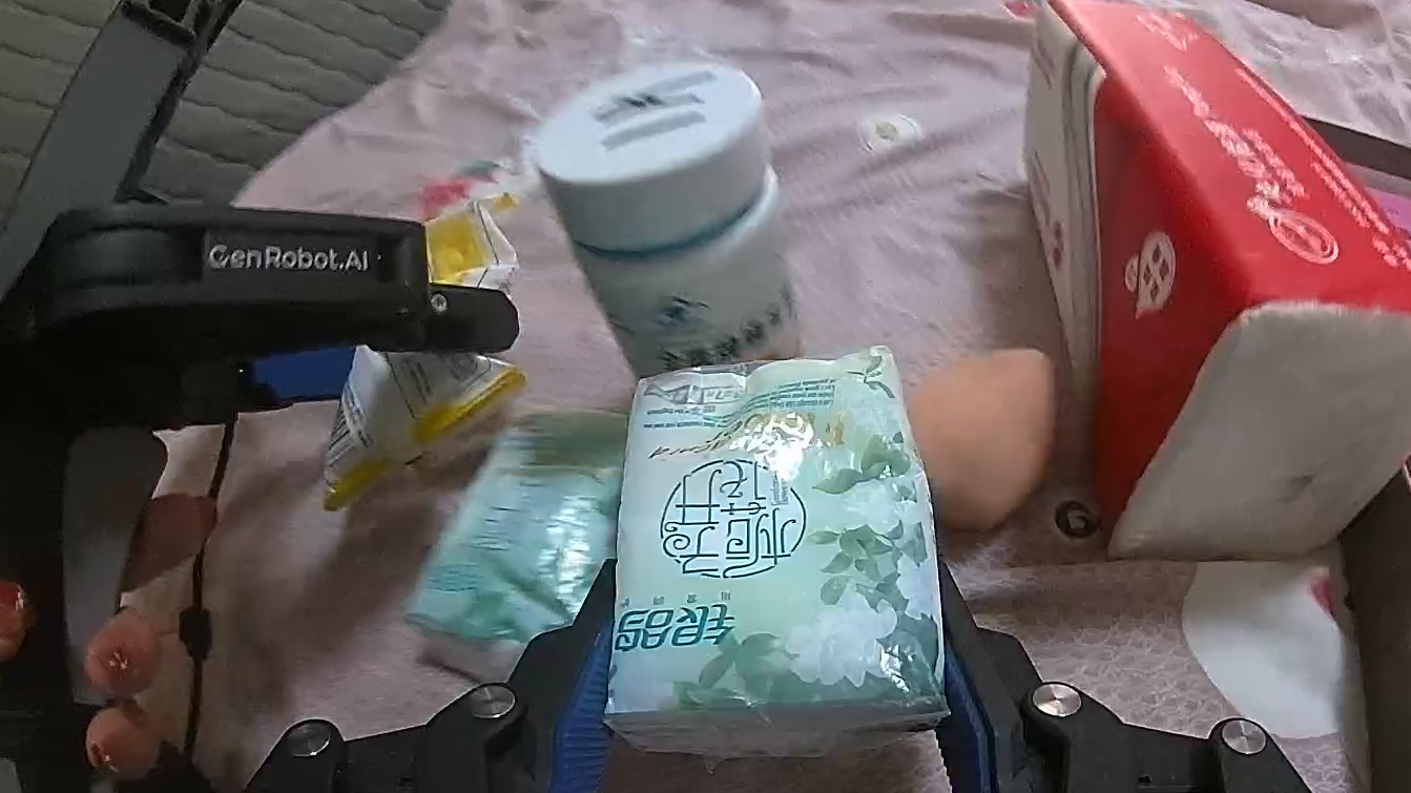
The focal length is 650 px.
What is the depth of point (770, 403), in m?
0.123
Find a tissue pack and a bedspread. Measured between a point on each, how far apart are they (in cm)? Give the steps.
Tissue pack: at (782, 560), depth ≈ 10.0 cm
Bedspread: at (895, 35), depth ≈ 36.9 cm
Difference across the image ≈ 27.6 cm
Depth difference = 36.9 - 10.0 = 26.9 cm
Total distance = √(difference across the image² + depth difference²) = √(27.6² + 26.9²) = 38.5 cm
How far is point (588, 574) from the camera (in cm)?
13.8
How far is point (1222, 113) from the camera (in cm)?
12.2
